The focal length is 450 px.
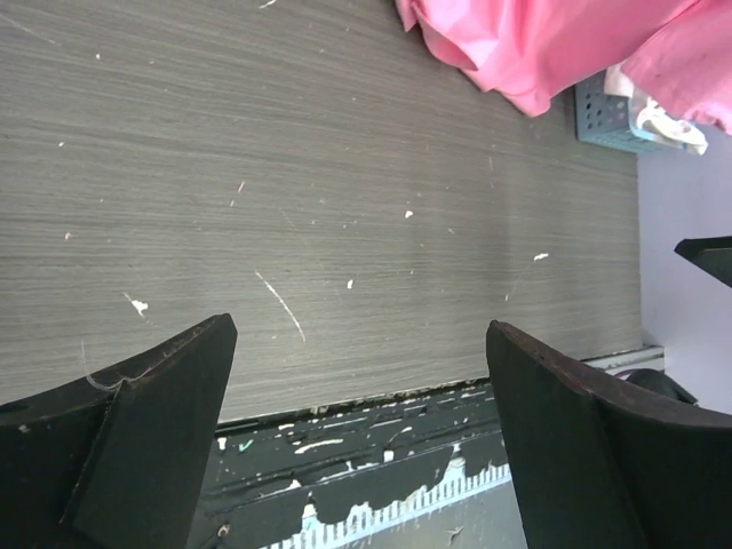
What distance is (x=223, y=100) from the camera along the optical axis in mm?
381

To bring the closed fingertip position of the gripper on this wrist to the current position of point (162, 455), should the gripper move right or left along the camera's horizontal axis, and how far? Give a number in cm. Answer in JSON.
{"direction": "left", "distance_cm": 4.3}

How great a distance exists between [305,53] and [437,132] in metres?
0.173

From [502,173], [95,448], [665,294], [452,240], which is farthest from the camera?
[665,294]

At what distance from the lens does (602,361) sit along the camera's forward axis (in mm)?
692

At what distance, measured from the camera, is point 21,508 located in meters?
0.062

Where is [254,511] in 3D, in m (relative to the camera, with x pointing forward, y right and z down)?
(0.384, -0.096, 0.203)

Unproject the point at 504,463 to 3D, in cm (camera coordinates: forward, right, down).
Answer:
(55.8, 17.4, 23.5)

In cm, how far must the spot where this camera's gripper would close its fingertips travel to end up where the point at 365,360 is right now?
31.1

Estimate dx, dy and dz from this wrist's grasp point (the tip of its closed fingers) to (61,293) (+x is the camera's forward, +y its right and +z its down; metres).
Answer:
(0.165, -0.214, -0.005)

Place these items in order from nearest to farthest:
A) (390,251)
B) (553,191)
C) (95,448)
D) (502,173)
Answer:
1. (95,448)
2. (390,251)
3. (502,173)
4. (553,191)

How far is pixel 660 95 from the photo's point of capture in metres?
0.462

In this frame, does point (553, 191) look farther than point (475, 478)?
Yes

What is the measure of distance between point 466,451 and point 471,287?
0.192 meters

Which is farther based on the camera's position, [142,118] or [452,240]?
[452,240]

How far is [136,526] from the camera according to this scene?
8.8 centimetres

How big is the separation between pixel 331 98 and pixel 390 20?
0.127 m

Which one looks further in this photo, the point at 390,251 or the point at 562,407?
the point at 390,251

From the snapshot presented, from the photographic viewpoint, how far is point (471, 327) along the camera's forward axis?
1.760 feet

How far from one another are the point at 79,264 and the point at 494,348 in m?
0.307

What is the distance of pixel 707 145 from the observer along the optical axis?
72.6 cm

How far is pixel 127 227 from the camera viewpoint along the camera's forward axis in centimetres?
33.8

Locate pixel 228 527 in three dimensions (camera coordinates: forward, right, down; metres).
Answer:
(0.371, -0.115, 0.210)

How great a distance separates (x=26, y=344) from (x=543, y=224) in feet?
1.922

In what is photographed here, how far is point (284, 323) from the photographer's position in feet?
1.334

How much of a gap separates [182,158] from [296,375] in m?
0.211

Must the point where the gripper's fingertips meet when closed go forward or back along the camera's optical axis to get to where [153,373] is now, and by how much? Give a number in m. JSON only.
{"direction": "back", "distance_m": 0.055}
